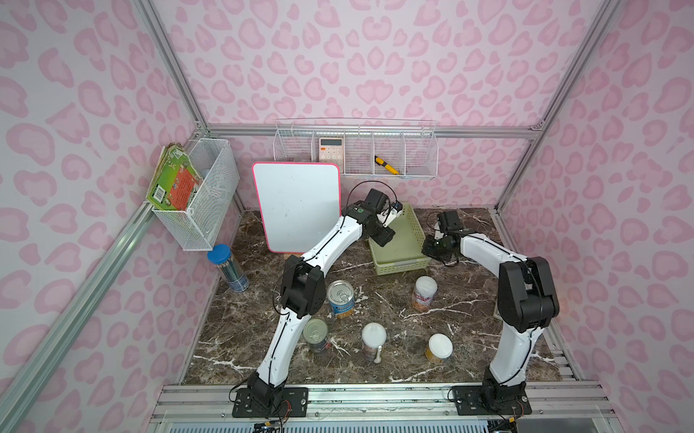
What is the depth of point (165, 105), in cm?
80.5
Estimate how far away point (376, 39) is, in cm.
78.3
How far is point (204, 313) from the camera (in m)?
0.975
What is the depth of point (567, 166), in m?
0.891
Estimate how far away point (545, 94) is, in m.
0.894
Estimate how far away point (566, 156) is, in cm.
88.9
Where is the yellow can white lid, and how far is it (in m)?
(373, 334), 0.738 m
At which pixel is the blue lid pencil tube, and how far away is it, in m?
(221, 255), 0.830 m
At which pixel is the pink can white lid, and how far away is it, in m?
(426, 286), 0.849 m
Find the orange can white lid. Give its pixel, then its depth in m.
(439, 348), 0.777 m
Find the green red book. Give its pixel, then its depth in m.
(175, 178), 0.743 m
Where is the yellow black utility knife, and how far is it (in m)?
(380, 161), 1.008 m
